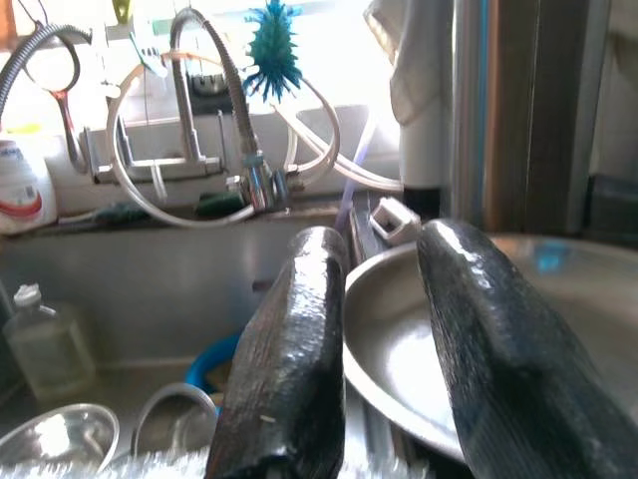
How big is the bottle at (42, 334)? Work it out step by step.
Actual span ≈ 16.1 cm
Opposite edges: (21, 287), (70, 394)
Apparent span = √((70 - 21)² + (394 - 287)²) = 118 px
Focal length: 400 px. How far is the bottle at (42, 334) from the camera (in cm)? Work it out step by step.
Depth = focal length × actual span / apparent span = 400 × 16.1 / 118 = 54.6 cm
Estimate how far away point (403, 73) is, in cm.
38.2
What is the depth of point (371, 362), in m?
0.196
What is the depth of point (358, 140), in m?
0.524
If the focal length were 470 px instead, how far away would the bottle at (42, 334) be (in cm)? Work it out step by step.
Depth = focal length × actual span / apparent span = 470 × 16.1 / 118 = 64.1 cm
